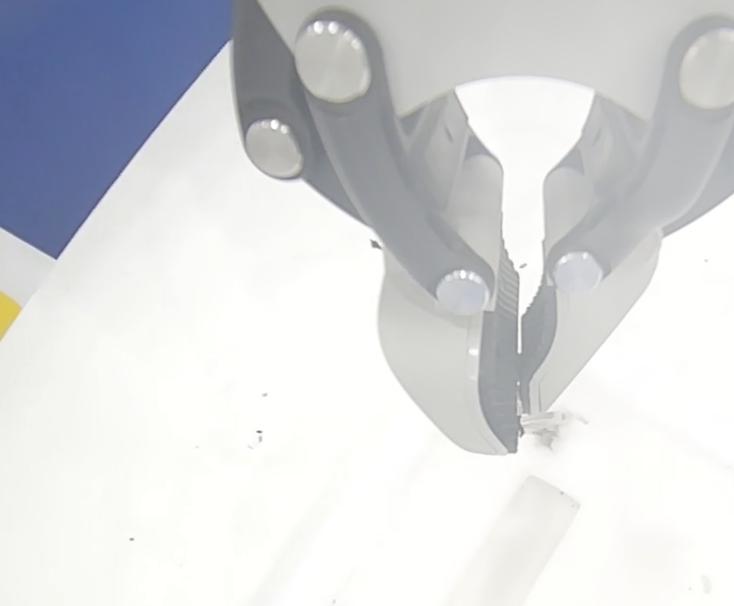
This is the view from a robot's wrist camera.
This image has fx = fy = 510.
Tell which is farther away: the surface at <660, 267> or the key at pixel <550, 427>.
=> the surface at <660, 267>
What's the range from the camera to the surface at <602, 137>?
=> ~79 millimeters
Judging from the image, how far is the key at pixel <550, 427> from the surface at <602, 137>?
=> ~116 millimeters
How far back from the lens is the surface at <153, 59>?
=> ~361 millimeters
